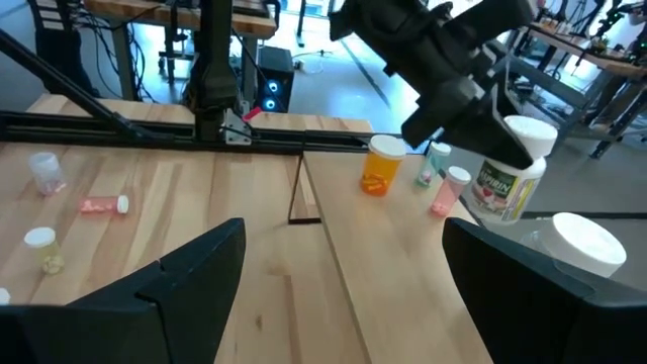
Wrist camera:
| the small yellow bottle seen at column 41, row 237 forward distance from tips along the gripper's axis | 9.0 inches |
| the white cap seen at column 578, row 242 forward distance from tips along the gripper's axis | 4.0 inches |
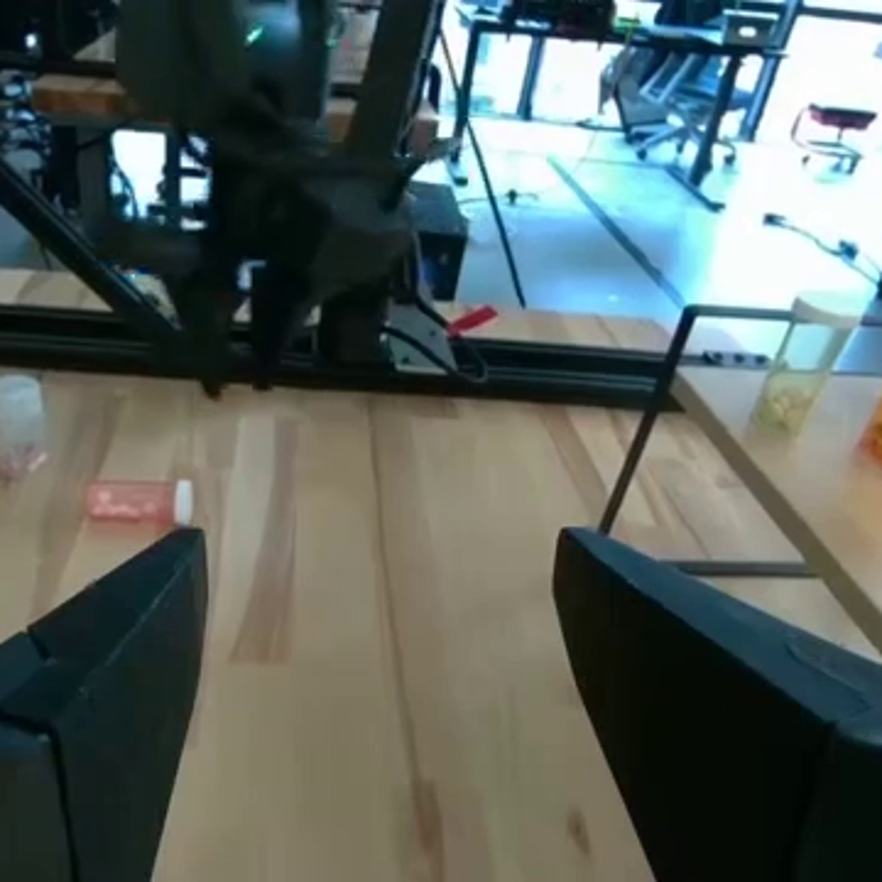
| the pink-orange medicine bottle seen at column 121, row 501 forward distance from tips along the gripper's axis | 14.1 inches |
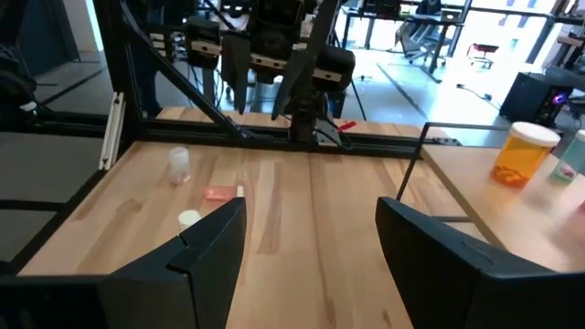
| the bottle seen at column 571, row 161 forward distance from tips along the gripper's axis | 9.3 inches |
